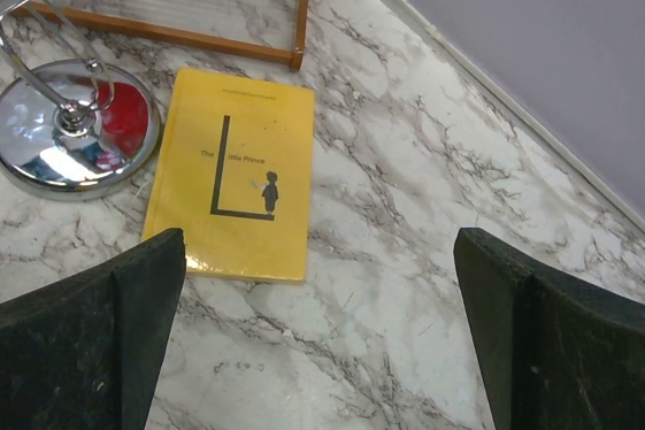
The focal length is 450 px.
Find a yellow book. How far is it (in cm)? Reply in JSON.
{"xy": [232, 175], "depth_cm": 44.3}
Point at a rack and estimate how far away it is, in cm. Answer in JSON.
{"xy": [251, 12], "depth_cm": 55.0}
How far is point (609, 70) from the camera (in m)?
0.513
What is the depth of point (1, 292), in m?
0.365
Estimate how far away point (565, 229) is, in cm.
54.3
